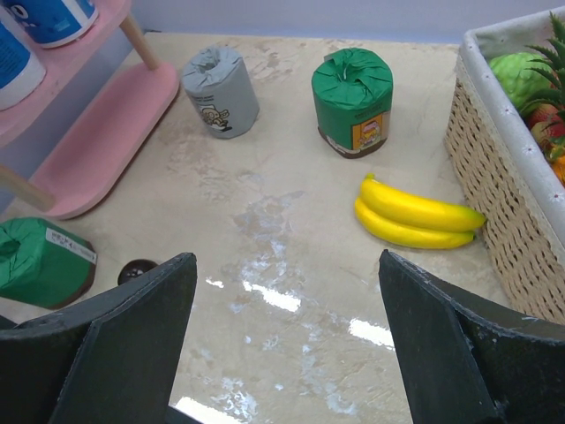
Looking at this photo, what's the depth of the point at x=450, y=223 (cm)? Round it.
Roughly 41cm from the viewpoint.
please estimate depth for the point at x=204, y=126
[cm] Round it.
It's 66cm away.
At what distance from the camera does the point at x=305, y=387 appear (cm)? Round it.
Its depth is about 41cm.
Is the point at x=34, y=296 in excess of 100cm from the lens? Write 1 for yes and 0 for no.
0
